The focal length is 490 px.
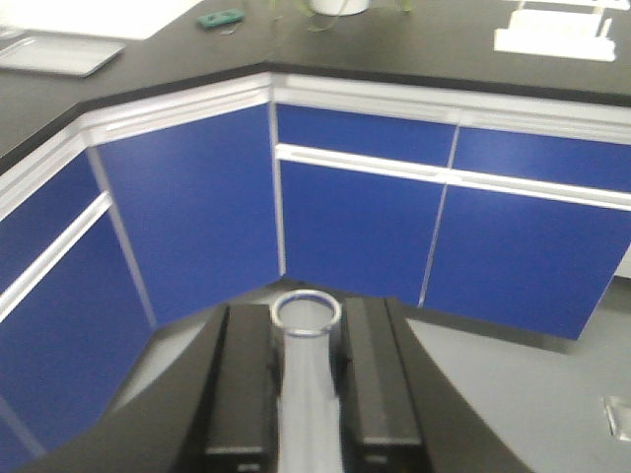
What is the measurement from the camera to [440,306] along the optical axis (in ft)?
4.301

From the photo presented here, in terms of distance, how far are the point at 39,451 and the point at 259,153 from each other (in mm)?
733

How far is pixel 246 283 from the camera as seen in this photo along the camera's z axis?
4.452ft

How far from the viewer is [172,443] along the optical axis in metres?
0.066

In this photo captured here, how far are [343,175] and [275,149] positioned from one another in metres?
0.169

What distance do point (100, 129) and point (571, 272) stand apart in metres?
1.046

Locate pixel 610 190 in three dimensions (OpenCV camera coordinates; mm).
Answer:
(597, -49, 962)

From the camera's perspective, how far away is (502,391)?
123.6 centimetres

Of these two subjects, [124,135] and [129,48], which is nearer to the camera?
[124,135]

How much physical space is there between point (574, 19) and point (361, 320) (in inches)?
40.92

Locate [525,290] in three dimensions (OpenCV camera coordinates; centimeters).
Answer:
(52.9, 18.2, 118.6)

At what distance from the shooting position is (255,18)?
3.748ft

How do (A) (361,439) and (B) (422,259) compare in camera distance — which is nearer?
(A) (361,439)

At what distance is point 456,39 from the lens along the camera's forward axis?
3.331 ft

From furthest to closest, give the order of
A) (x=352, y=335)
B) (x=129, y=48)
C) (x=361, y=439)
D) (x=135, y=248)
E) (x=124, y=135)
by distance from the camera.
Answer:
(x=135, y=248) → (x=129, y=48) → (x=124, y=135) → (x=352, y=335) → (x=361, y=439)

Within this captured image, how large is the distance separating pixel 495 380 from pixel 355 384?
132.8cm

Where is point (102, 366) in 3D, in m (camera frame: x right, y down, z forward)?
(-0.451, 0.331, 1.071)

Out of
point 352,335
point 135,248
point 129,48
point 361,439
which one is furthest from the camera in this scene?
point 135,248

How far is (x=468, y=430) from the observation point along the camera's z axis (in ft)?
0.238

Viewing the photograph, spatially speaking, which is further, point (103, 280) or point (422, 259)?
point (422, 259)

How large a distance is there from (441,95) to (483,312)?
2.095 ft

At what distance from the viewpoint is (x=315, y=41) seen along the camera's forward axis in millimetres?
1022

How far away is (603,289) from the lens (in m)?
1.117
